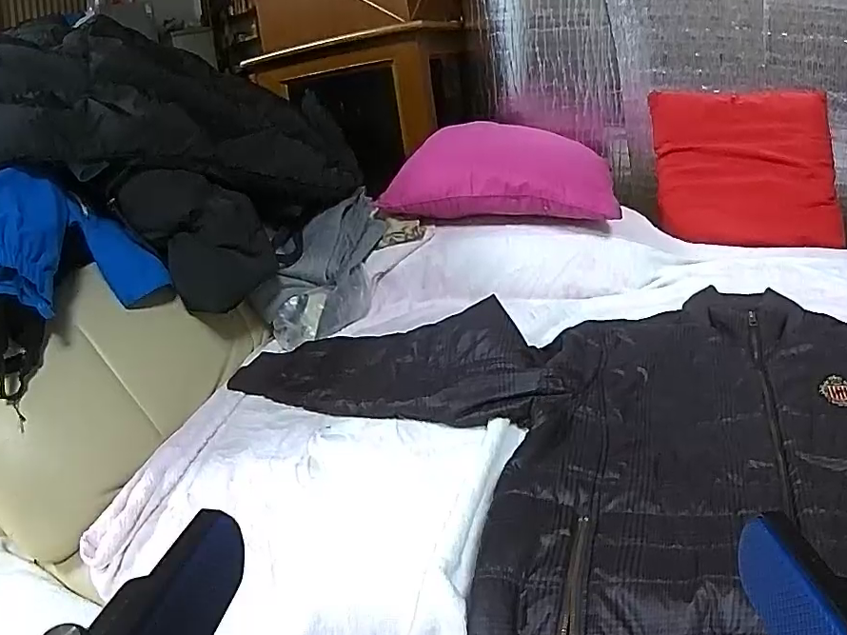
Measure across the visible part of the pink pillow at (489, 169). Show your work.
Actual size ≈ 37.7 cm
Opposite edges: (401, 169), (609, 171)
Size in the image = sqrt((609 - 401)^2 + (171 - 169)^2) = 208 px
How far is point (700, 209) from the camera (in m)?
1.078
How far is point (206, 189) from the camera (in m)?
0.710
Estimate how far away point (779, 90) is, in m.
1.101
